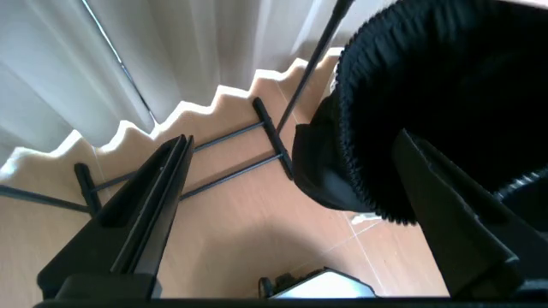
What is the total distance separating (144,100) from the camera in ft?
3.315

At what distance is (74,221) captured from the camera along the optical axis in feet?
3.498

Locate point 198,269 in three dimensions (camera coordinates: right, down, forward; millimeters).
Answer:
(-279, 440, 1074)

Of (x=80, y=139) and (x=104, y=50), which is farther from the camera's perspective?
(x=80, y=139)

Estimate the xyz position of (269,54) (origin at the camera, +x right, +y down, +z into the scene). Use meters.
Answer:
(-0.008, -0.450, 1.256)

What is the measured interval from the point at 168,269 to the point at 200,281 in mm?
130

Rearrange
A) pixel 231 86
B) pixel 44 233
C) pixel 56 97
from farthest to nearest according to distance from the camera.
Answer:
pixel 231 86, pixel 44 233, pixel 56 97

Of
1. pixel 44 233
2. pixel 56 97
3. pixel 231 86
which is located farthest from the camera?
pixel 231 86

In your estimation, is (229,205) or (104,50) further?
(229,205)

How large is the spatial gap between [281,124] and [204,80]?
354 millimetres

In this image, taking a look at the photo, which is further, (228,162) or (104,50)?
(228,162)

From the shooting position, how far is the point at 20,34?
2.100 feet

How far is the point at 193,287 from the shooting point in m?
1.051

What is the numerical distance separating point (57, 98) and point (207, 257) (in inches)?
29.09

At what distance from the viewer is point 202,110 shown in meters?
1.298

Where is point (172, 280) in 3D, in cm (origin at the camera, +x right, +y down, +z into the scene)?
(-36.9, 47.2, 104.8)

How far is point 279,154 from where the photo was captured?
1259 millimetres

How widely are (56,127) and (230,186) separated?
0.674 m

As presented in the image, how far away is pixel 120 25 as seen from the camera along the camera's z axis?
713 millimetres

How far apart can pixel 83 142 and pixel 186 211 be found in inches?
20.38

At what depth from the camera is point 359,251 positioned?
1.199 metres

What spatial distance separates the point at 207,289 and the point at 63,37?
36.49 inches

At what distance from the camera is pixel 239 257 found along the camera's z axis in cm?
111.3
